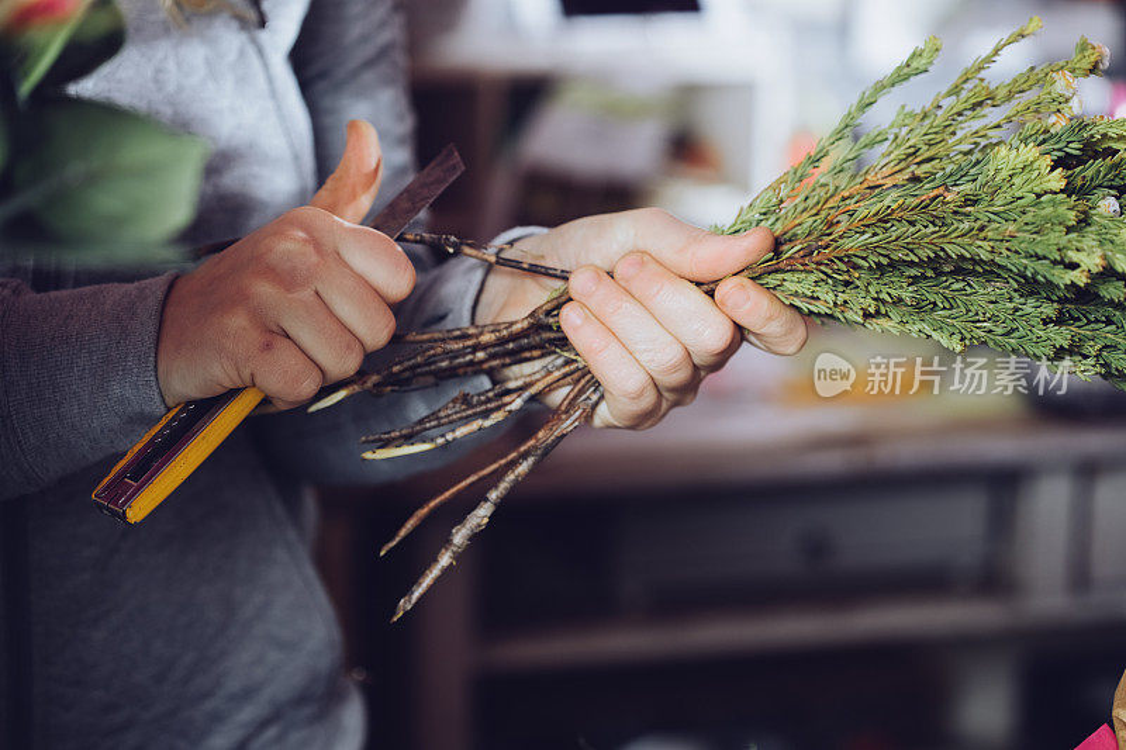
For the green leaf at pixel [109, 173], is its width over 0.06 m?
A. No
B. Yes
A.
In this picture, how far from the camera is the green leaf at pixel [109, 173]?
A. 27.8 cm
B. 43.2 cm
B.
